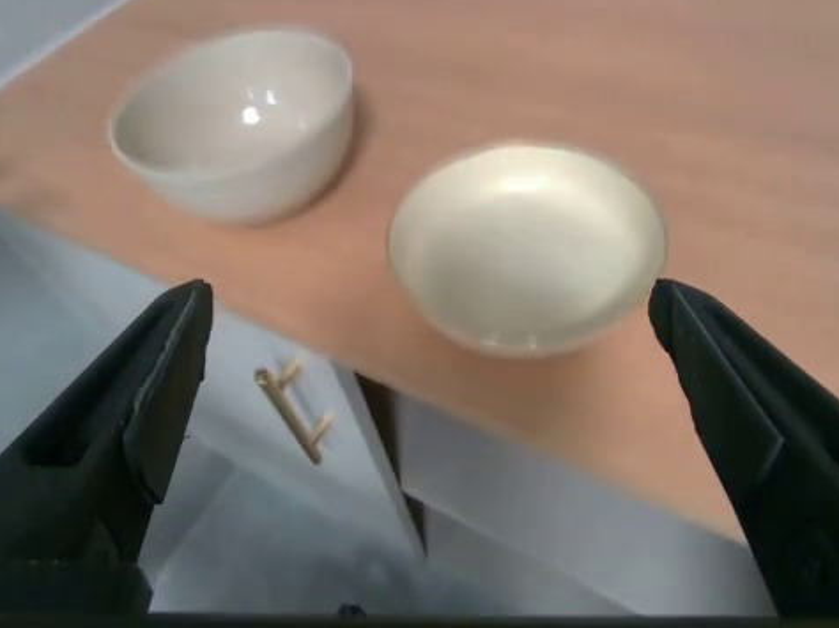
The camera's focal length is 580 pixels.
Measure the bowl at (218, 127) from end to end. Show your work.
Actual size ~ 14.5 cm
Endpoints: (108, 127), (351, 127)
Size in pixels = 351 - 108 = 243 px
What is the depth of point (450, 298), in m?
0.308
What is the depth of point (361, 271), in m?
0.328
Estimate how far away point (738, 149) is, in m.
0.368
